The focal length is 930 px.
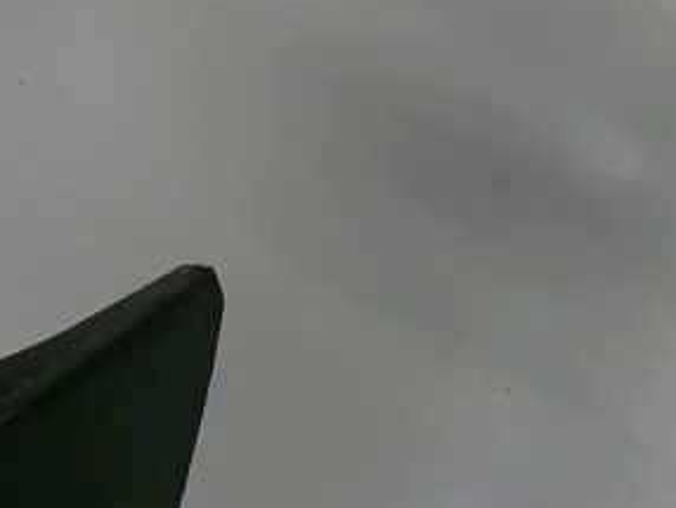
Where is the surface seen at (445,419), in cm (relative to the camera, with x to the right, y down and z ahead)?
(4.1, 6.2, 35.7)

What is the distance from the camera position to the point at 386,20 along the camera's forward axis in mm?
348

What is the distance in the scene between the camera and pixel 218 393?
387 mm

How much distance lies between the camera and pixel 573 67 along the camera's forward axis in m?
0.327

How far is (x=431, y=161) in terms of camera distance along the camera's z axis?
348mm

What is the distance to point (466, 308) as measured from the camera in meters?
0.350

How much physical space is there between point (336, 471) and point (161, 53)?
17.8 centimetres

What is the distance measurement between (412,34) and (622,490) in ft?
0.610

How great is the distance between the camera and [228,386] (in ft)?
1.265

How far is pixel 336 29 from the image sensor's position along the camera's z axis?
0.355 m

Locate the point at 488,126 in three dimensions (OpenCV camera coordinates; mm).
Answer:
(55, -47, 340)

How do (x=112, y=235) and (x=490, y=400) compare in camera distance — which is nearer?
(x=490, y=400)

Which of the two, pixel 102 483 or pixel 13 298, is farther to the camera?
pixel 13 298

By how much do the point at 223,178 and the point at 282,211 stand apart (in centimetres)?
2.8

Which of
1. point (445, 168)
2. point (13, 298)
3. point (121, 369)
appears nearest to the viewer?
point (121, 369)

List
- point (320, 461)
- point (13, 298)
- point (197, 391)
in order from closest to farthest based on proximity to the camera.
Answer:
point (197, 391), point (320, 461), point (13, 298)

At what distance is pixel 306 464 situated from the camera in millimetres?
378

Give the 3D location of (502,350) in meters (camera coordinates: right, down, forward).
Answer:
(0.061, 0.036, 0.347)

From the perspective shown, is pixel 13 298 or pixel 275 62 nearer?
pixel 275 62

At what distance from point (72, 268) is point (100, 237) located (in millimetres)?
18

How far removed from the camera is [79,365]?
11.0 centimetres

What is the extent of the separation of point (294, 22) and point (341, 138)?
49mm

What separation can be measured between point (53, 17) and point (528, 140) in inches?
7.92
